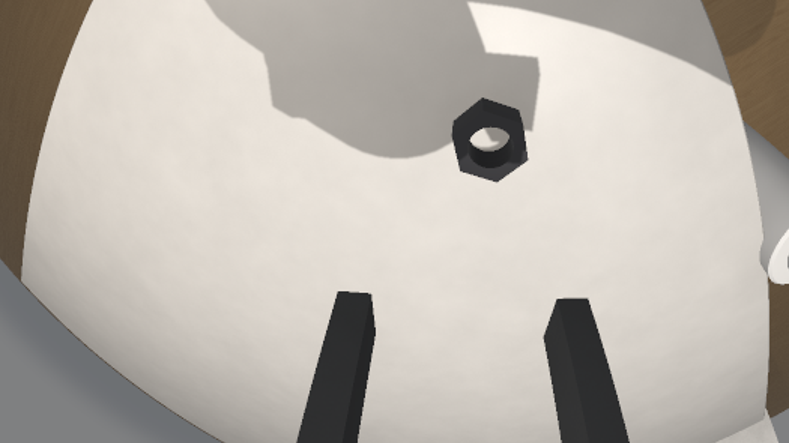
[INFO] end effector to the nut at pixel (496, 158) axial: 4.5 inches
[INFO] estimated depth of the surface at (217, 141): 9.9 inches
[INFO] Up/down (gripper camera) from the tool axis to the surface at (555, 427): down
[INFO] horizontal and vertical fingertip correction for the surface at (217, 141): 6.5 inches to the left and 0.0 inches up
